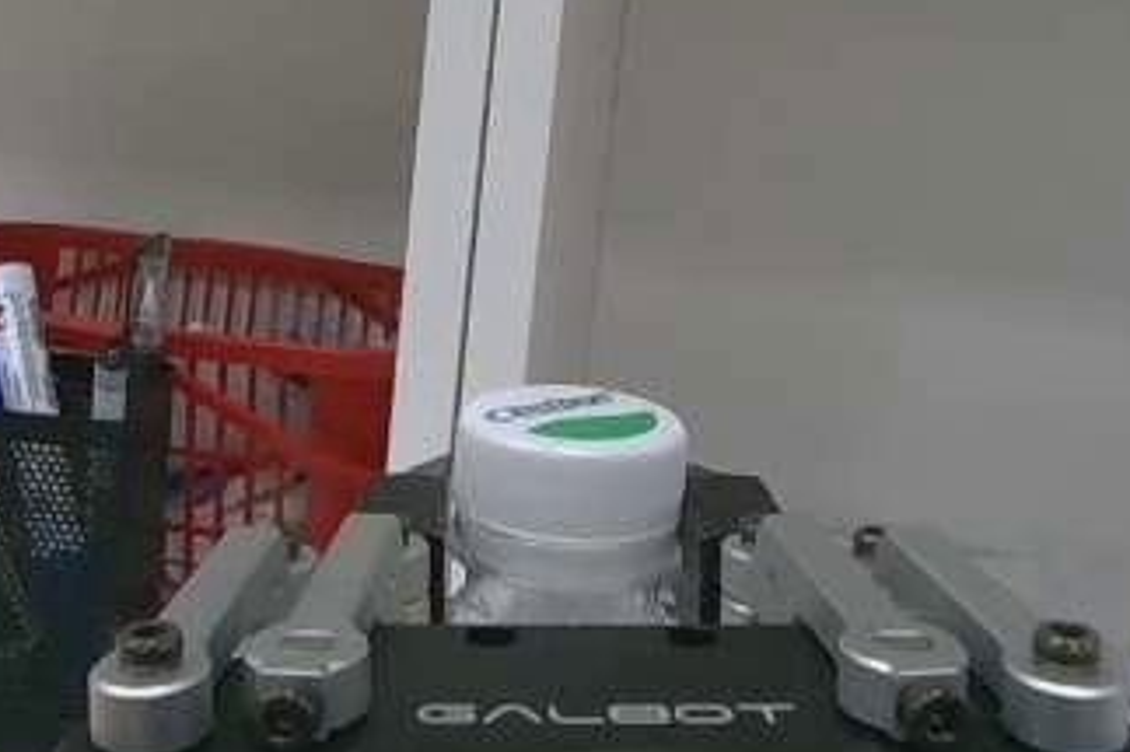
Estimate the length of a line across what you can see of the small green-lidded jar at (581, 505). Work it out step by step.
Real size ≈ 3.2 cm
Edges: (449, 505), (680, 505)
Size in pixels = 680 - 449 = 231 px
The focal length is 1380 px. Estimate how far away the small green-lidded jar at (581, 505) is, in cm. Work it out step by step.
Depth = focal length · real size / size in pixels = 1380 · 3.2 / 231 = 19.1 cm
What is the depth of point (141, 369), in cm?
43.8
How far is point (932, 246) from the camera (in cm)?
60.0
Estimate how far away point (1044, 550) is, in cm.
60.4
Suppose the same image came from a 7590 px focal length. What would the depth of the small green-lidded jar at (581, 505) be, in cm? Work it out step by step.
Depth = focal length · real size / size in pixels = 7590 · 3.2 / 231 = 105.1 cm
